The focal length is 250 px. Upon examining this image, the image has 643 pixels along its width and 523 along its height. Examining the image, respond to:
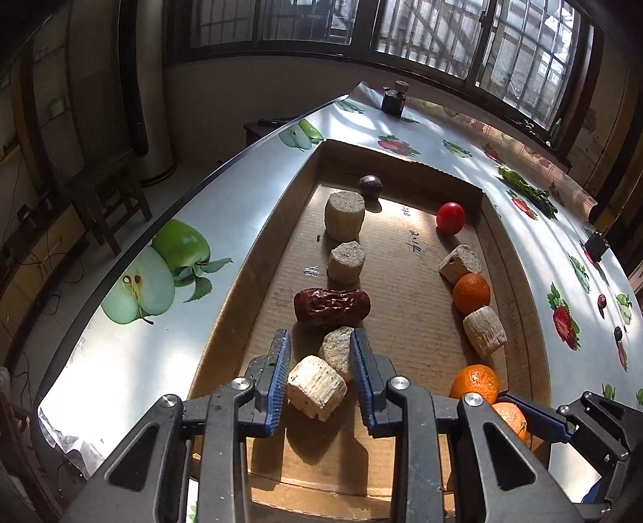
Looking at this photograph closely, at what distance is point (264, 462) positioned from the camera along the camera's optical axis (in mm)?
96

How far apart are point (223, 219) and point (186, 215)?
31 mm

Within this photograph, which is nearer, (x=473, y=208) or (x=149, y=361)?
(x=149, y=361)

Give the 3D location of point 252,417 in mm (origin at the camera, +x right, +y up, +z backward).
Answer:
(-21, -46, -66)

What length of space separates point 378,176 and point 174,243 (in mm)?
215

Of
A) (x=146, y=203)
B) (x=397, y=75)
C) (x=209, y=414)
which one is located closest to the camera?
(x=209, y=414)

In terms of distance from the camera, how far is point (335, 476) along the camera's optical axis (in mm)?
94

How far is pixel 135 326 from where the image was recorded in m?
0.119

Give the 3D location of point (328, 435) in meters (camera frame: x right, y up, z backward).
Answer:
(0.004, -0.086, -0.109)

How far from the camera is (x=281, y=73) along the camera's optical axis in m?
1.019

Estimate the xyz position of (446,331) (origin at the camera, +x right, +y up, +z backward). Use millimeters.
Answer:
(89, -42, -155)

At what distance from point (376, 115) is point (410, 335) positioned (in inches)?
20.52

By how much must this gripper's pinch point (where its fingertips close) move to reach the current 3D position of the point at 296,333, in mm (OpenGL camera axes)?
(-14, -2, -14)

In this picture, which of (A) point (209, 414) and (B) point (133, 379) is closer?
(A) point (209, 414)

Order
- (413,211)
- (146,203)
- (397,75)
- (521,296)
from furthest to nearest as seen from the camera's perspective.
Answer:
(146,203)
(397,75)
(413,211)
(521,296)

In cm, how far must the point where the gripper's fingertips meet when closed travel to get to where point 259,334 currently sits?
3.8

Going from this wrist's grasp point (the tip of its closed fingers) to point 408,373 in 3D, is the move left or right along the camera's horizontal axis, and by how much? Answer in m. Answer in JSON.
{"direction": "right", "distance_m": 0.053}

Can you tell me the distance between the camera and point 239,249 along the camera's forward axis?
0.587 ft

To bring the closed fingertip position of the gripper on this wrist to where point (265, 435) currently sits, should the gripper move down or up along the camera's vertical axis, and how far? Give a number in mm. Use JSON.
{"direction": "down", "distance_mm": 17}

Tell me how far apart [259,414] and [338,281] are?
109mm

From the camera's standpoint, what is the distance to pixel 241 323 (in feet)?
0.416

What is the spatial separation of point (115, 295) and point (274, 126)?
1.137 m

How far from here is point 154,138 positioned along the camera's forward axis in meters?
1.212

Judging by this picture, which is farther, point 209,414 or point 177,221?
point 177,221

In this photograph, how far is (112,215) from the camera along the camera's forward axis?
1.129 m

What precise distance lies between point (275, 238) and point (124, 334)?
0.120 m

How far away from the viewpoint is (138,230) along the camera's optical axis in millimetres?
1125
